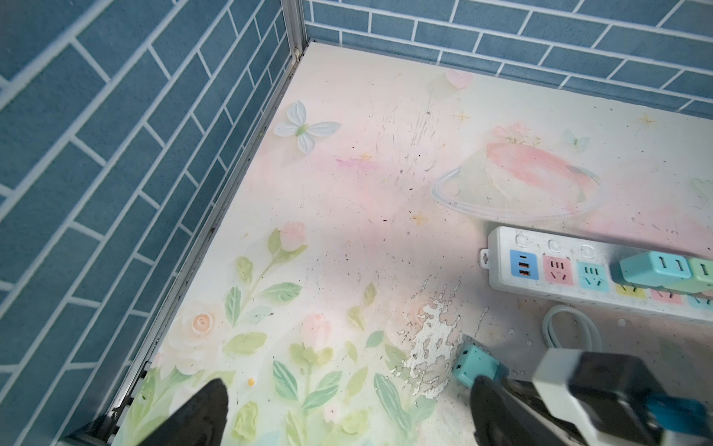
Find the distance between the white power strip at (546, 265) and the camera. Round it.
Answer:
0.32 meters.
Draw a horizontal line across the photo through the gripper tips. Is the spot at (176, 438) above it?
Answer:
No.
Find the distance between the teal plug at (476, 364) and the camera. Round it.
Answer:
0.29 meters.
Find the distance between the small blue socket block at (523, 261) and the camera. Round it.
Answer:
0.33 meters.
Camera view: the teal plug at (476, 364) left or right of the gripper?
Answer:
Right.
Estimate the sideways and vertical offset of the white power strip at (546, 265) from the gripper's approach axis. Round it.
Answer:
Right by 0.26 meters, down by 0.09 meters.
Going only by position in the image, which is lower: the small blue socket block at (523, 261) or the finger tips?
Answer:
The finger tips.
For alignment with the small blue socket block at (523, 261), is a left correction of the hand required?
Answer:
No.
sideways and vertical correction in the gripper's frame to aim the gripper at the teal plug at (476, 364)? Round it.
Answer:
Right by 0.15 meters, down by 0.17 meters.
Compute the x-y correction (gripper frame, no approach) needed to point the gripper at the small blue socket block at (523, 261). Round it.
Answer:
Right by 0.23 meters, down by 0.08 meters.
